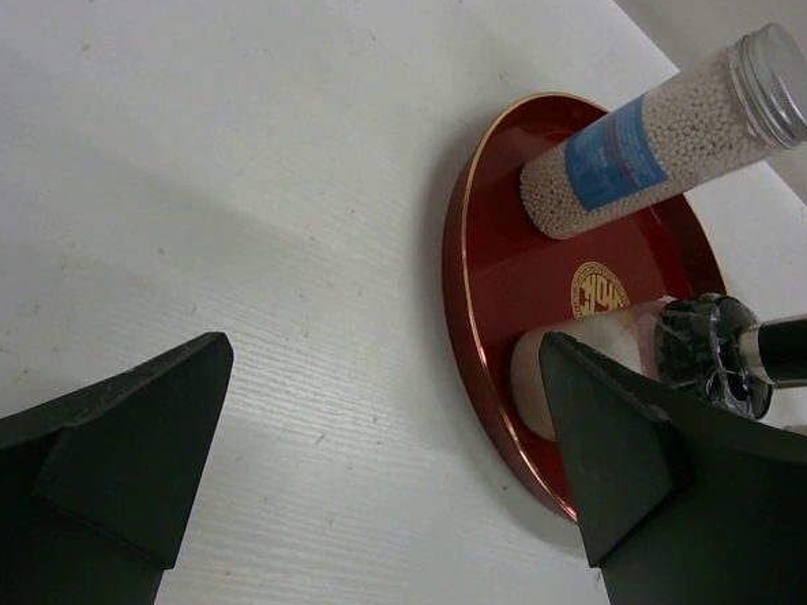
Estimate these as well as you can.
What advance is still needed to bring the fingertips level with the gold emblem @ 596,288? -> The gold emblem @ 596,288 is 5.9 inches ahead.
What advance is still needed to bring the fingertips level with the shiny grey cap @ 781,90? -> The shiny grey cap @ 781,90 is 5.0 inches ahead.
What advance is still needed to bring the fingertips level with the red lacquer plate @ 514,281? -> The red lacquer plate @ 514,281 is 4.8 inches ahead.
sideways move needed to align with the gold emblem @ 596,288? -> I'd say 5.5 inches to the right.
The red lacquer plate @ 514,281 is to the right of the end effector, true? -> Yes.
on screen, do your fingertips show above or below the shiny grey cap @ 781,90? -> The fingertips appear below the shiny grey cap @ 781,90 in the photo.
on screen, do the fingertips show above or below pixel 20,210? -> In the picture, the fingertips are below pixel 20,210.
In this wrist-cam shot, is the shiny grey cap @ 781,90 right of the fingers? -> Yes.
